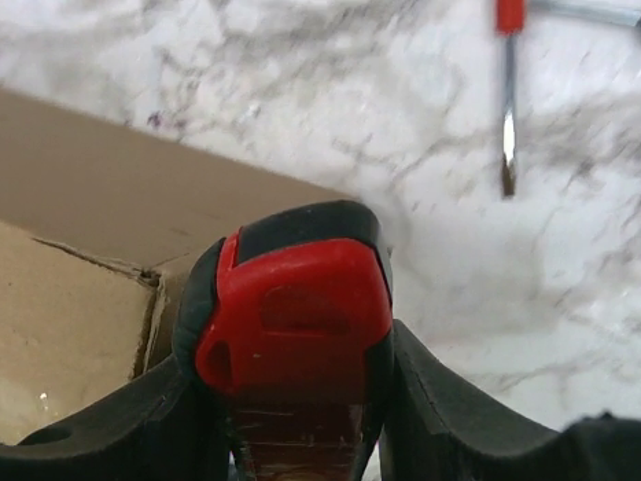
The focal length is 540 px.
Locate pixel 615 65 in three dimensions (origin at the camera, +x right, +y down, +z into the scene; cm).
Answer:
(13.2, -7.8, 23.9)

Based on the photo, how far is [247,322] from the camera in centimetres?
8.3

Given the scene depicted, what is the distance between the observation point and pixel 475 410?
0.265 feet

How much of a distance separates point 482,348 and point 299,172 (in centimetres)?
13.4

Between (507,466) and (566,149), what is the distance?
0.241 meters

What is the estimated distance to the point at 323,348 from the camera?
0.284 feet

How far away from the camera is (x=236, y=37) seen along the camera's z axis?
0.948 ft

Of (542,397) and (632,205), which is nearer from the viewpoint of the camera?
(632,205)

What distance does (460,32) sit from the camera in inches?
10.09

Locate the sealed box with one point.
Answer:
(26, 245)

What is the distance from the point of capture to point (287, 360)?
3.50 inches

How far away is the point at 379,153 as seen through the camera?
0.909 feet

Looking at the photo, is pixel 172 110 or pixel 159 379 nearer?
pixel 159 379

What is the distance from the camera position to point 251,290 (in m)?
0.079

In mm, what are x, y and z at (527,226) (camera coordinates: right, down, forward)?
(102, -7, 261)

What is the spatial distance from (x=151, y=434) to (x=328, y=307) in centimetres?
3.0

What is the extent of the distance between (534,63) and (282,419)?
21.6 cm

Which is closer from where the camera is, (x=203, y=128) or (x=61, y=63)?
(x=203, y=128)
